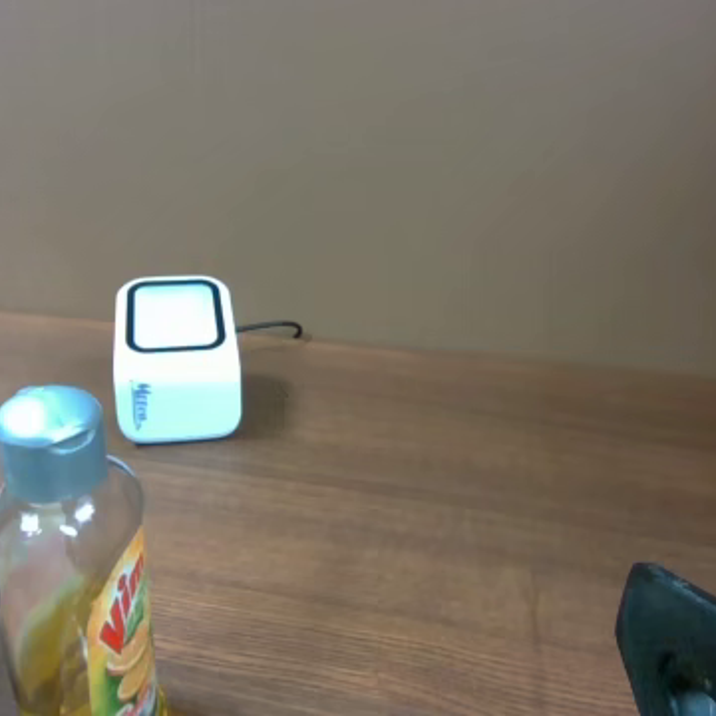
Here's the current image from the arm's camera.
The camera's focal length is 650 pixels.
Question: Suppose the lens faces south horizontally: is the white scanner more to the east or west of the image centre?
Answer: east

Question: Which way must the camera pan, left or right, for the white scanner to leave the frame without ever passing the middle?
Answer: right

